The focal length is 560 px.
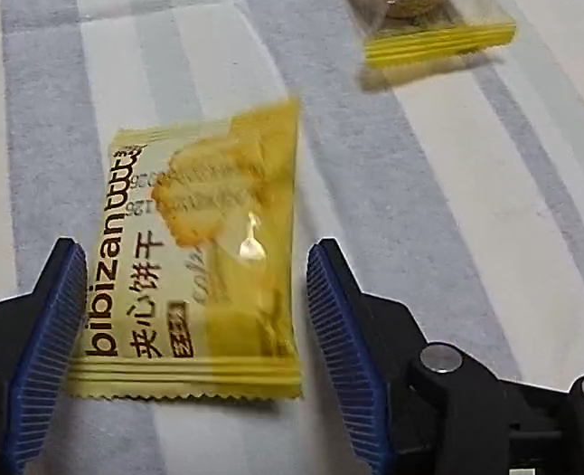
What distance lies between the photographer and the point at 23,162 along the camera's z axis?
14.2cm

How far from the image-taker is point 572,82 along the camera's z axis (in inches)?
7.14

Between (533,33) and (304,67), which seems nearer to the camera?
(304,67)

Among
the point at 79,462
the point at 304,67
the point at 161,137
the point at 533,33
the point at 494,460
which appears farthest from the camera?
the point at 533,33

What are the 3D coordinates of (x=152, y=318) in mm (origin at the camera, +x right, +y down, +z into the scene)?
(-29, 18, 117)

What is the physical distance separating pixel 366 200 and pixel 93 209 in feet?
0.24

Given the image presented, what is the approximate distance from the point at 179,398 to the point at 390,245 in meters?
0.07

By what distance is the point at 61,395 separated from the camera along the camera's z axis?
120mm

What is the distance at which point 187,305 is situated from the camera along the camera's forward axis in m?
0.12

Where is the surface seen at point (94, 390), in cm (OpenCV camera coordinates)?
(-4.3, 3.6, 11.8)

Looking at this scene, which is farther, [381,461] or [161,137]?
[161,137]

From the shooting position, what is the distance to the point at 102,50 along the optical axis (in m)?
0.16

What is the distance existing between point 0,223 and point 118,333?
48 millimetres

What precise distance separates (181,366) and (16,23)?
0.13 meters

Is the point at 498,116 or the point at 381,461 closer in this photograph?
the point at 381,461

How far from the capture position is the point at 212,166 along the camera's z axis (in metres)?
0.13

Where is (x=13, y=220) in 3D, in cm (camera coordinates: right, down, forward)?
(-7.3, -0.2, 13.4)

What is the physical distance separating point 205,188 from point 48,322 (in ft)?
0.17

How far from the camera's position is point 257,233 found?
0.404ft

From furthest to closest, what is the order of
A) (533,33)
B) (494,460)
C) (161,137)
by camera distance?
1. (533,33)
2. (161,137)
3. (494,460)

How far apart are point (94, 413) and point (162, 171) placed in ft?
0.20

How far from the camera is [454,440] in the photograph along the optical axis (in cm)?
7.1

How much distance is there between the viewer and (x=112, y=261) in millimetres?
121
